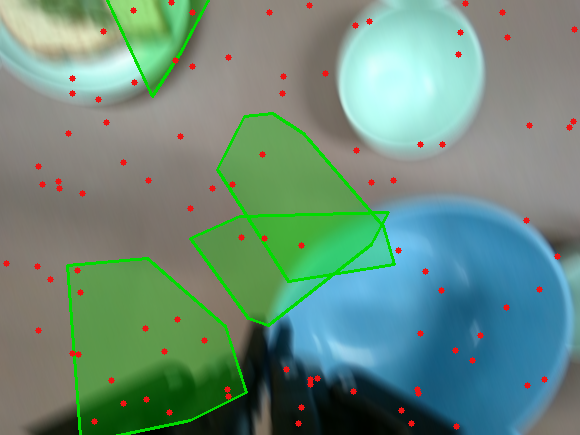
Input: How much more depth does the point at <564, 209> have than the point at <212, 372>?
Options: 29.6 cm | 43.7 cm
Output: 29.6 cm
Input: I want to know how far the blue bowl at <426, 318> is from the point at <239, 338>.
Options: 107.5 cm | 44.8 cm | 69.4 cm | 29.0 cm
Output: 29.0 cm
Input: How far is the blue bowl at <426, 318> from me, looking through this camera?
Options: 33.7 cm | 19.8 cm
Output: 19.8 cm
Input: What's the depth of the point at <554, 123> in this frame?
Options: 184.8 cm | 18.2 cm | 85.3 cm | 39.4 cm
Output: 39.4 cm
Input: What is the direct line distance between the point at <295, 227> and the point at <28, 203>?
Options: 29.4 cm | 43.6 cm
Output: 29.4 cm
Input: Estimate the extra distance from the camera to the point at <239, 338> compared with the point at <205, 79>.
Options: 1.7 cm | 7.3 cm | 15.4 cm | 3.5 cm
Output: 7.3 cm
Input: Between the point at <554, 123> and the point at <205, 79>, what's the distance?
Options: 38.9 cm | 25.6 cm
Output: 38.9 cm
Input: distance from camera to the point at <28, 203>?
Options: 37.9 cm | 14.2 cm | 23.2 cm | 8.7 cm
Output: 37.9 cm
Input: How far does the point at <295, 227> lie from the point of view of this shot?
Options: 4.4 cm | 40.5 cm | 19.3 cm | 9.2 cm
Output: 40.5 cm
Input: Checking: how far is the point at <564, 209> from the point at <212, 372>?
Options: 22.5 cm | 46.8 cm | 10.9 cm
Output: 46.8 cm
